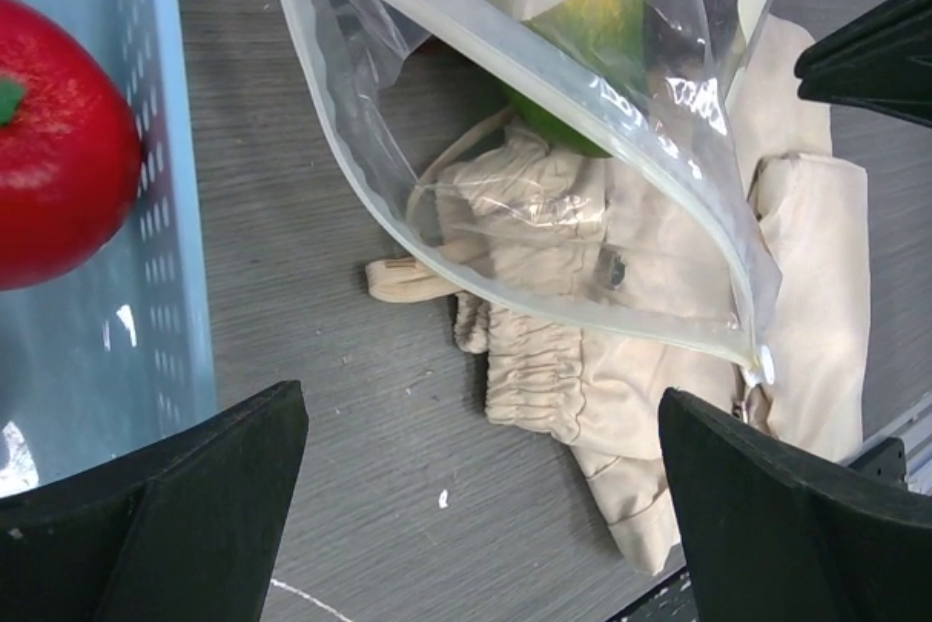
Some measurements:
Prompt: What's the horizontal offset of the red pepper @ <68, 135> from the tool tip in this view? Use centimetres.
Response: left 10.4 cm

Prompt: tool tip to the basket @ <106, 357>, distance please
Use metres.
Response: 0.149 m

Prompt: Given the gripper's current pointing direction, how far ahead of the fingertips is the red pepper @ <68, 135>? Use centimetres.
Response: 5.1 cm

